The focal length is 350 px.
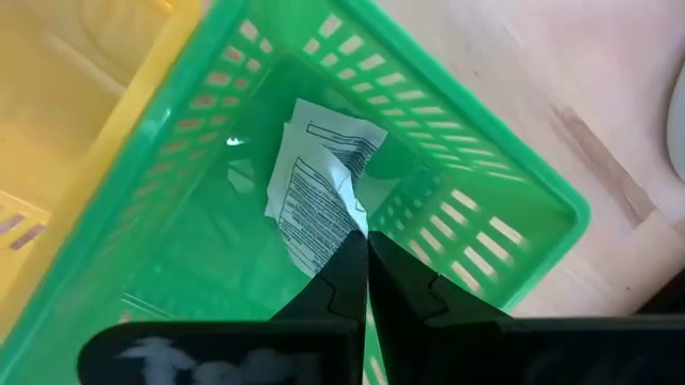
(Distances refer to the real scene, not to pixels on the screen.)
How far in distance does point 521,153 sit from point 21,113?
15.9 cm

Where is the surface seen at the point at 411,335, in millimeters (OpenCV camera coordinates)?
(13, 27, 65)

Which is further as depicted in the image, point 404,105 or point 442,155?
point 442,155

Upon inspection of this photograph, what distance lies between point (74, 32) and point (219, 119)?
0.05 metres

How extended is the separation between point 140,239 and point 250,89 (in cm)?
7.0

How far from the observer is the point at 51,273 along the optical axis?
0.265 ft

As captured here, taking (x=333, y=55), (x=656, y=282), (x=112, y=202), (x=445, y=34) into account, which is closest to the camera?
(x=112, y=202)

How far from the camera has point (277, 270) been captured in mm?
156

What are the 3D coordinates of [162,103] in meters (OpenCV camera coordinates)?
(-0.037, -0.019, 0.073)

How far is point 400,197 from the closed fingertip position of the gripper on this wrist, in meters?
0.05

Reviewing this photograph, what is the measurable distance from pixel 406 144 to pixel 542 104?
6.3 centimetres

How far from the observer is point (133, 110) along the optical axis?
0.07 meters

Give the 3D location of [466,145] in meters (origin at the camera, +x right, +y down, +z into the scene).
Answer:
(0.039, -0.015, 0.109)

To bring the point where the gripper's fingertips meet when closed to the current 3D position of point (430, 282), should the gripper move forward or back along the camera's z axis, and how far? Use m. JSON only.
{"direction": "back", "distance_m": 0.038}

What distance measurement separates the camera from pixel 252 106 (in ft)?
0.42

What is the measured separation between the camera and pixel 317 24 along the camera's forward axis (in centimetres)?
9.2

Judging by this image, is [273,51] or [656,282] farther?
[656,282]

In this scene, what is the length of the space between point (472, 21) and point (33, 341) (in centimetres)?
17.2

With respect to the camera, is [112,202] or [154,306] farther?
[154,306]

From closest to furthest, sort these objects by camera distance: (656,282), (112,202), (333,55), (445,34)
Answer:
(112,202) < (333,55) < (445,34) < (656,282)

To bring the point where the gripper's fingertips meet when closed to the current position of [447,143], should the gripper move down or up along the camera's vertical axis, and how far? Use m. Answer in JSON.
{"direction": "up", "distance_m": 0.035}

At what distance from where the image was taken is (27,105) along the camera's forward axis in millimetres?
117

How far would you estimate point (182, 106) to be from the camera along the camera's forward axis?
0.249 feet

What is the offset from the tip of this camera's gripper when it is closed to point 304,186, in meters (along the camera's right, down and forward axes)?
(-0.024, -0.021, 0.024)

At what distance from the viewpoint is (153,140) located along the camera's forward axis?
76 mm

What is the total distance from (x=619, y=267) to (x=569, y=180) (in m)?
0.07

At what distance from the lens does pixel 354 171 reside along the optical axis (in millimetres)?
139
